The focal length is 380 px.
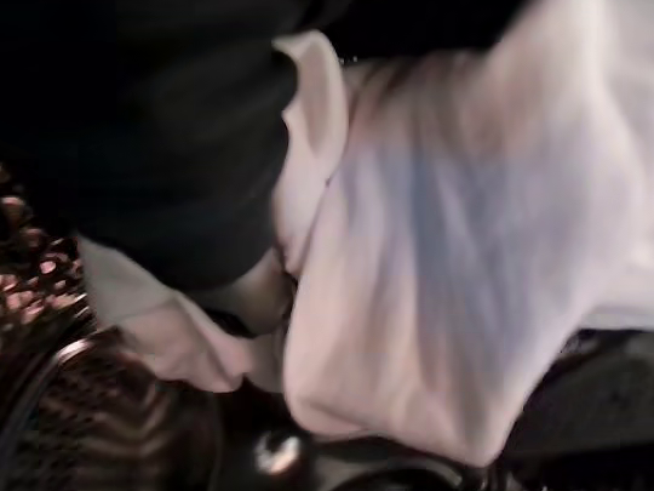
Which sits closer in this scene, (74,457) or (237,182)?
(237,182)

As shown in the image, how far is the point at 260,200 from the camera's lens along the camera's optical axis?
8.0 cm

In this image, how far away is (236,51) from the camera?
58 mm

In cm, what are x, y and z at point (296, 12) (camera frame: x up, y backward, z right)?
(3.3, -5.8, -0.4)

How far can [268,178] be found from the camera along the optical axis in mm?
78

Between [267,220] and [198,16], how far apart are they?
4.2 centimetres

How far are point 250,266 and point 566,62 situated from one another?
0.08 metres

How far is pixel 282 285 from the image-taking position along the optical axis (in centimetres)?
10.3

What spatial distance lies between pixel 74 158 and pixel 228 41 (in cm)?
3.3

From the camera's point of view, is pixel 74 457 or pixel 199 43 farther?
pixel 74 457

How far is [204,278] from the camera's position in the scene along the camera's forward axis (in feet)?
0.29

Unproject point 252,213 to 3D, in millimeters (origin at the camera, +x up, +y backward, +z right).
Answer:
(7, -81, -16)

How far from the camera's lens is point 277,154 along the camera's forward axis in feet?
0.25

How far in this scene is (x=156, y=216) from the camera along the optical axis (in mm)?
74

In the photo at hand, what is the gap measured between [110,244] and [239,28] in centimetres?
5.1

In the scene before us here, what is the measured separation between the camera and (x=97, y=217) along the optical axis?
0.246 ft

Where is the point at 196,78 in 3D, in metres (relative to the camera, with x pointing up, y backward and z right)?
(0.024, -0.057, -0.019)

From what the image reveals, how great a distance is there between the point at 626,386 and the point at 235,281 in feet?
0.51

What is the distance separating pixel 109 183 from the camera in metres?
0.07

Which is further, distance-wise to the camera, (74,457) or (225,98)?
(74,457)
